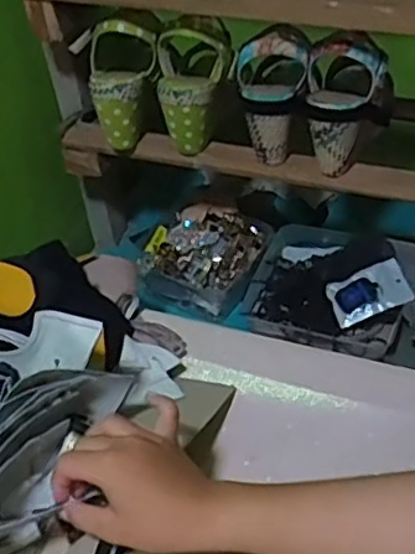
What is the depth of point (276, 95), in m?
0.74
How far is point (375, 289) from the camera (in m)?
0.90
